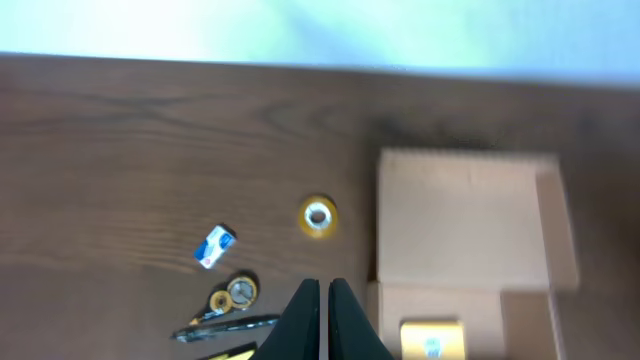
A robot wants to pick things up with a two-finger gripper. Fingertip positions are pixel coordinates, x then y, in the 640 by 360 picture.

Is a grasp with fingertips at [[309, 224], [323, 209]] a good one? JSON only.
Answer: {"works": false, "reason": "too_narrow"}

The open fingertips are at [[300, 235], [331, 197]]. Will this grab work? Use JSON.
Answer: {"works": true}

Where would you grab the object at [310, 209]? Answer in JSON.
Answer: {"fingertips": [[300, 239], [334, 197]]}

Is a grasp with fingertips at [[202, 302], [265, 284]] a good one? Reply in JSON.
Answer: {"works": true}

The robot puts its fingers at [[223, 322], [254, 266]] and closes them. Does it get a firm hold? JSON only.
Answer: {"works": false, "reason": "slips"}

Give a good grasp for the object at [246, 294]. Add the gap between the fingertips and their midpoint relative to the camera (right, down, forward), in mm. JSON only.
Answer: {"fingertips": [[229, 270], [232, 321]], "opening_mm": 66, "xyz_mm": [-124, 156, 440]}

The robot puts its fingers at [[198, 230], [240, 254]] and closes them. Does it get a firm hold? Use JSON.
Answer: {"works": true}

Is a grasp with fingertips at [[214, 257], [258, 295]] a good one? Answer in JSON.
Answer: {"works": false, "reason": "finger_hits_object"}

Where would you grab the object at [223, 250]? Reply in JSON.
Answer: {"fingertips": [[200, 234], [230, 258]]}

